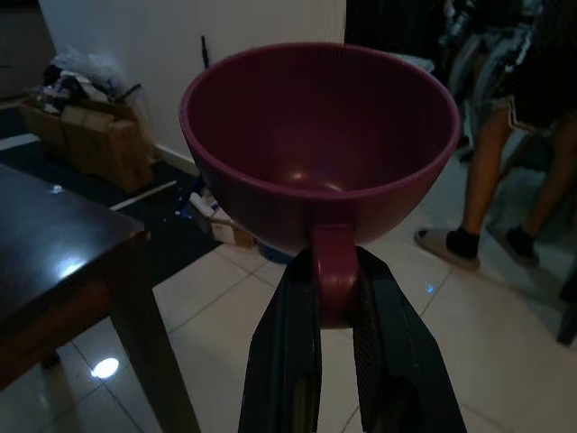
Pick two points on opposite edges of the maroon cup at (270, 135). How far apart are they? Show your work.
Physical span: about 8.0 cm
Opposite edges: (190, 86), (404, 217)
Span in pixels = sqrt((404 - 190)^2 + (217 - 86)^2) = 251 px
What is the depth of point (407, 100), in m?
0.139
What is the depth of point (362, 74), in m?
0.151
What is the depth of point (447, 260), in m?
1.400
